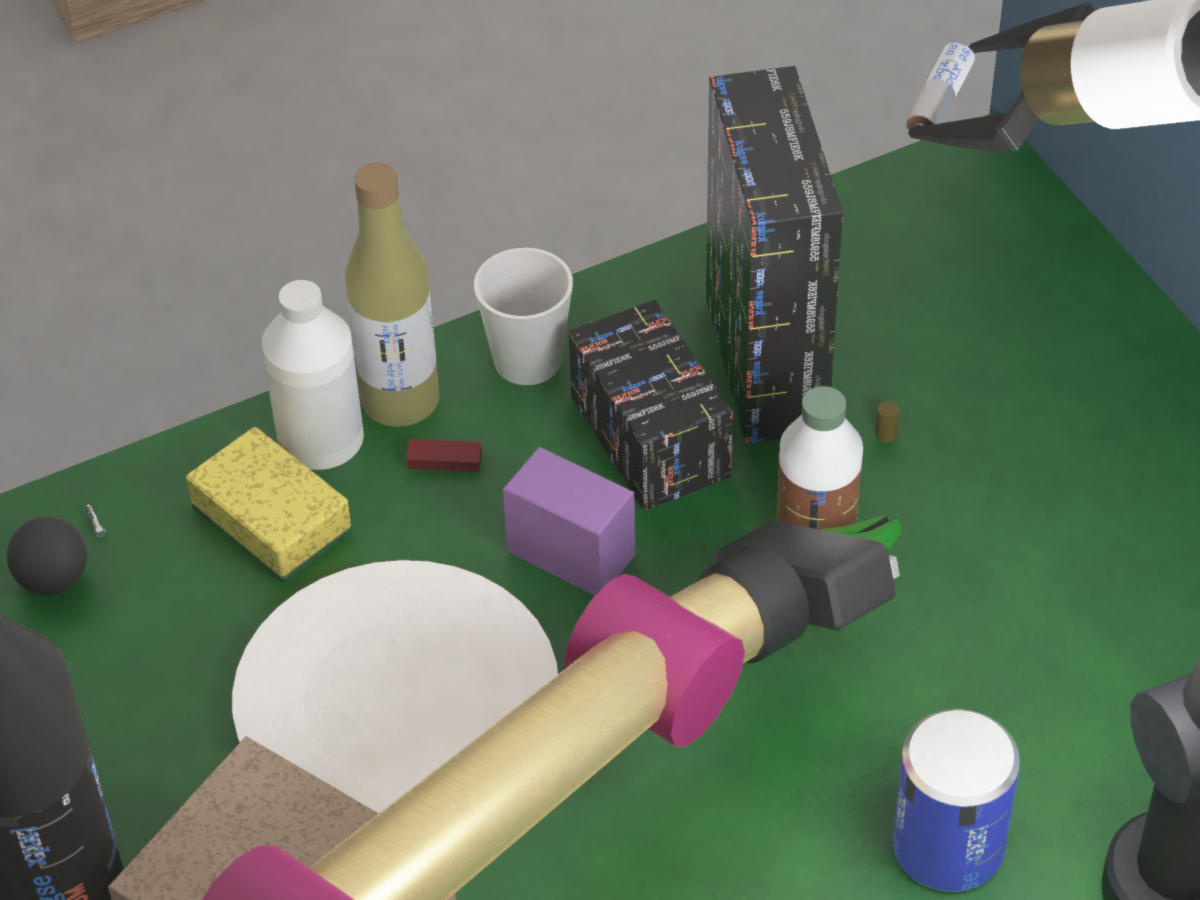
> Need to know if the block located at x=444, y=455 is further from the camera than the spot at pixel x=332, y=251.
no
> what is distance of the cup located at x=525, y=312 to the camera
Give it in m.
2.12
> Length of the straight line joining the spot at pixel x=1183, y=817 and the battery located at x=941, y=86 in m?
0.48
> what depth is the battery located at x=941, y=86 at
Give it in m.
1.75
